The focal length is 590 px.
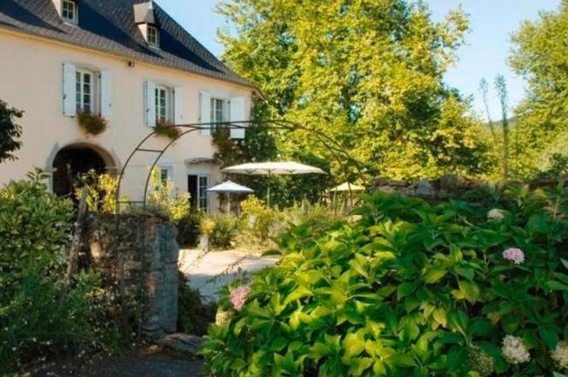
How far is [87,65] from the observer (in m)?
14.9

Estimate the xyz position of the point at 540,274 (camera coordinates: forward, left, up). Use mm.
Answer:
(2808, -1169, -393)

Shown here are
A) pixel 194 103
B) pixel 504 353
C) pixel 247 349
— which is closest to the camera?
pixel 504 353

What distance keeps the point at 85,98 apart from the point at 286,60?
11127mm

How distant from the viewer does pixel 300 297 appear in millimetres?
3114

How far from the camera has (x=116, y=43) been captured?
1596 cm

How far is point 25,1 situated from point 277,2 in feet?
36.4

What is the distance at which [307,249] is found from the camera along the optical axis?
3.46 metres

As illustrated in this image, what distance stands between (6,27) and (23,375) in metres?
10.4

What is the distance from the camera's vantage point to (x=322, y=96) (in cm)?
2191

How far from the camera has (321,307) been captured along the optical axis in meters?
2.92

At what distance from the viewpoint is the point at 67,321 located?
15.0ft

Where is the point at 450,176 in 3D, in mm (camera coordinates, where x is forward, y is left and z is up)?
(5064, -1384, 104)

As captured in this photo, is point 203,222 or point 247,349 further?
point 203,222

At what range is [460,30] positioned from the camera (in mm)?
21855

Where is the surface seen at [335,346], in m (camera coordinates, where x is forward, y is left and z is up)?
(2.81, -0.24, -0.73)

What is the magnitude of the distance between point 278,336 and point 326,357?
28 centimetres

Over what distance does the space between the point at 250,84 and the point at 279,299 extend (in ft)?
58.6

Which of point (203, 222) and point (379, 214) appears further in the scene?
point (203, 222)

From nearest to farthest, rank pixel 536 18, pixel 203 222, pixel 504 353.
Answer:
pixel 504 353
pixel 203 222
pixel 536 18

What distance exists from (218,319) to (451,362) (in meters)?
2.00

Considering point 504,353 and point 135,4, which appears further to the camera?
point 135,4

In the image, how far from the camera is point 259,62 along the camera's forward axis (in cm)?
2464
